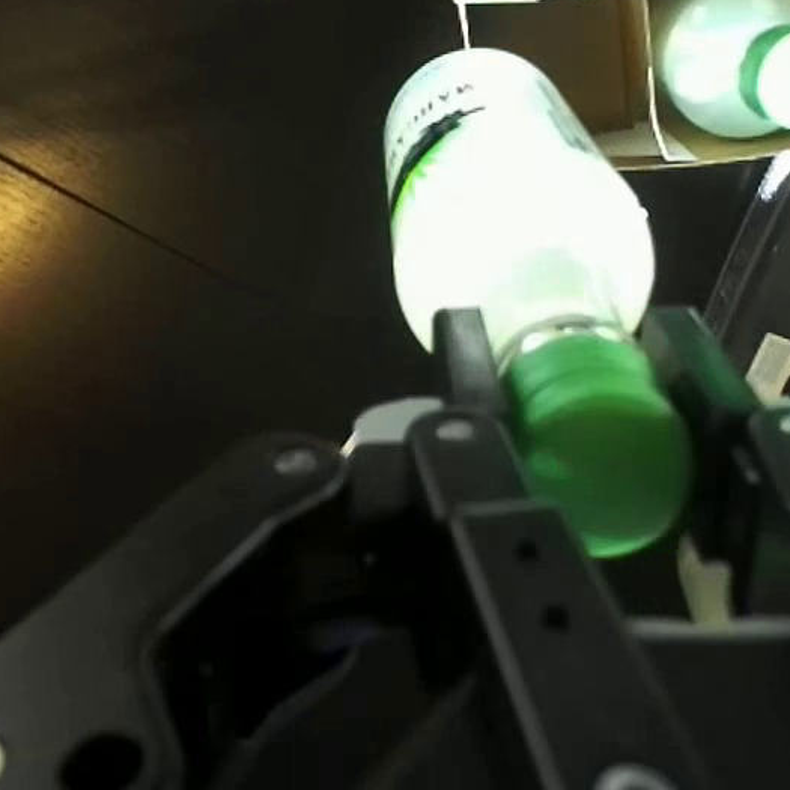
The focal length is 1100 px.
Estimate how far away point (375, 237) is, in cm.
47.5
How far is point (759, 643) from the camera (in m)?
0.095
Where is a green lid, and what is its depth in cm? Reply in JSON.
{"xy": [598, 426], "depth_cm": 14.0}
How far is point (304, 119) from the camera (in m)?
0.465
